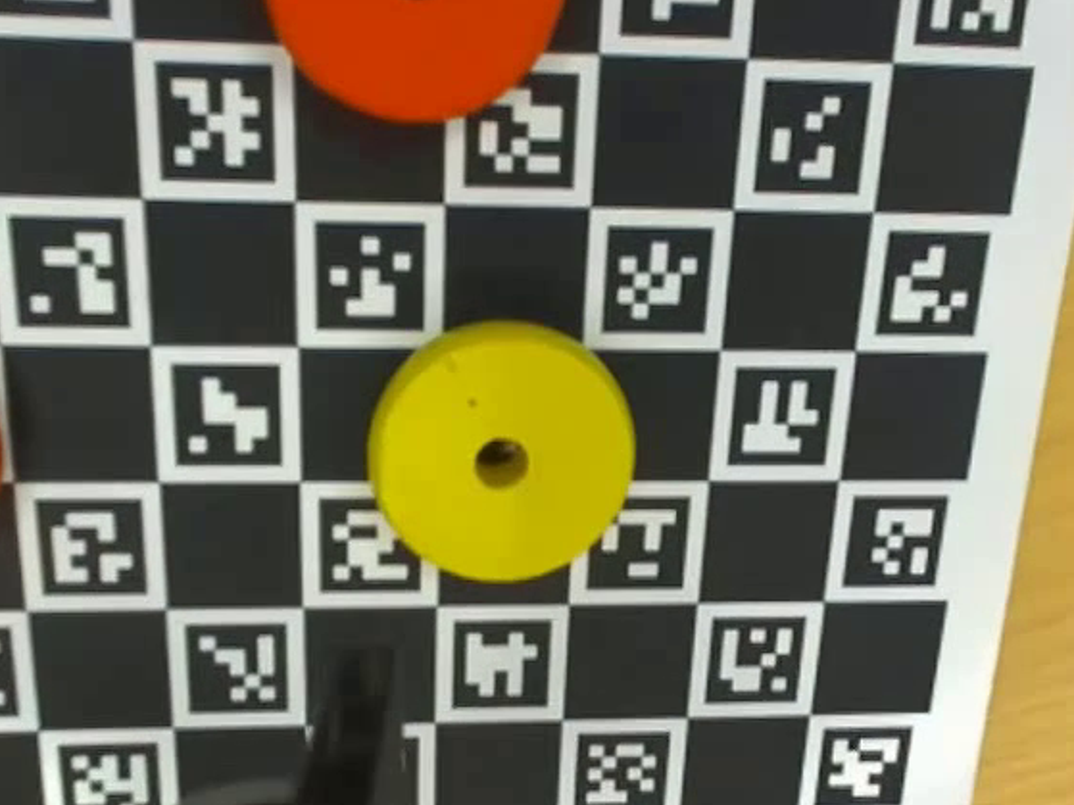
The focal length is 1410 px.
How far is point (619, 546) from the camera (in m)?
0.211
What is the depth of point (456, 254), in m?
0.193
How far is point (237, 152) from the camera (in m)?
0.185
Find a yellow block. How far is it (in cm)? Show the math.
Pixel: (500, 435)
Edge pixels: (408, 544), (594, 358)
Apparent size = √((594 − 408)² + (544 − 358)²) = 263 px
Physical size ≈ 3.7 cm
Distance from the camera = focal length × physical size ÷ apparent size = 1410 × 3.7 ÷ 263 = 19.8 cm
